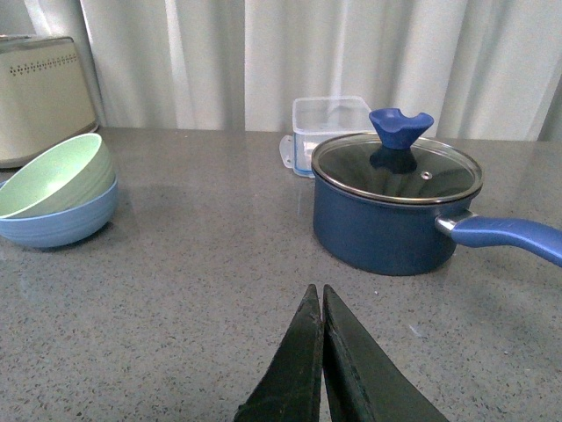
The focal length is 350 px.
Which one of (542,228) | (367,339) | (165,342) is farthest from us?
(165,342)

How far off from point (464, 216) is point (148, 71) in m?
0.661

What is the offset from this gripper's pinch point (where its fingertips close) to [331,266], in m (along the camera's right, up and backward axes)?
(0.044, -0.031, -0.260)

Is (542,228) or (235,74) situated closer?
(542,228)

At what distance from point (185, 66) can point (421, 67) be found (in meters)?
0.444

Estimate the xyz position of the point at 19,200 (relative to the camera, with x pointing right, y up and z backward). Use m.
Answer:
(-0.304, 0.018, -0.402)

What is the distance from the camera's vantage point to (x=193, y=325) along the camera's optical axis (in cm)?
29.3

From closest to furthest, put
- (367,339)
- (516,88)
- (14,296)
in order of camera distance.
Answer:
1. (367,339)
2. (14,296)
3. (516,88)

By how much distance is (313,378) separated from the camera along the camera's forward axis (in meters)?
0.065

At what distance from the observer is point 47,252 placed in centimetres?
37.9

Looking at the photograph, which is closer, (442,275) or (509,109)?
(442,275)

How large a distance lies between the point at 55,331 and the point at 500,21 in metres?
0.798

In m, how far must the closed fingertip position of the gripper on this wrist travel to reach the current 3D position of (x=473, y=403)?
0.211

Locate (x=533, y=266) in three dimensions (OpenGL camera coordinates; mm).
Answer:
(262, -54, -360)

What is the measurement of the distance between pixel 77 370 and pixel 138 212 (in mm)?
233

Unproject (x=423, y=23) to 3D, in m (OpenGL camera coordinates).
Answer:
(0.248, 0.334, -0.604)

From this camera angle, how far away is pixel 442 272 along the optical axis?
1.152 ft

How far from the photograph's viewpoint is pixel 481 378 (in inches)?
9.91

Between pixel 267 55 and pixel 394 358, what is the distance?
1.847 feet

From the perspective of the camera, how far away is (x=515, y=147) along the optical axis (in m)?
0.669

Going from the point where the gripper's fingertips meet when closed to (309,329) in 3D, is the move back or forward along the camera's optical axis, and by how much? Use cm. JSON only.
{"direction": "back", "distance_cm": 2.1}

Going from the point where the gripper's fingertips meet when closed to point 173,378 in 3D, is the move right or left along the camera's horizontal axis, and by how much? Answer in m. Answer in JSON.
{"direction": "left", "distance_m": 0.086}

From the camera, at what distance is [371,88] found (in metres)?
0.672

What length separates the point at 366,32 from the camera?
0.616 metres

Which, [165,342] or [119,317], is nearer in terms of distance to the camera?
[165,342]

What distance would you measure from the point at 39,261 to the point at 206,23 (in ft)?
1.605

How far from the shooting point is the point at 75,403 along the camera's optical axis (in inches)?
9.27
